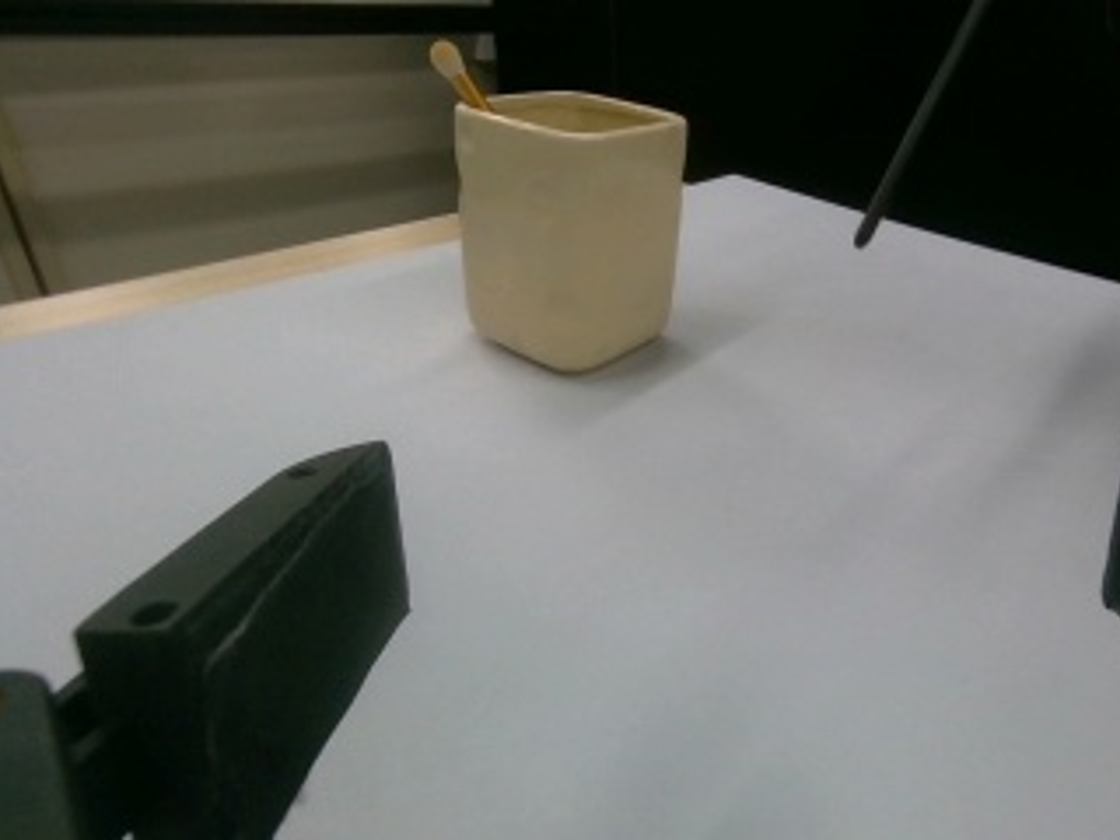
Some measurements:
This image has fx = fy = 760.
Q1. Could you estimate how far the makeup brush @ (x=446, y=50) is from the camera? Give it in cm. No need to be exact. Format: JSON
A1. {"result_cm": 31}

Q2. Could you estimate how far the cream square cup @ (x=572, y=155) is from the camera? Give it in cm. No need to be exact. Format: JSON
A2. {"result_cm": 30}

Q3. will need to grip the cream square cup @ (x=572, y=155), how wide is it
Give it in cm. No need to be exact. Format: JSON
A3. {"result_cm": 10}

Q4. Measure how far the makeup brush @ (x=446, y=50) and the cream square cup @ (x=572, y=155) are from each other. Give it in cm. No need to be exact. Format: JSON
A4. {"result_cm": 7}

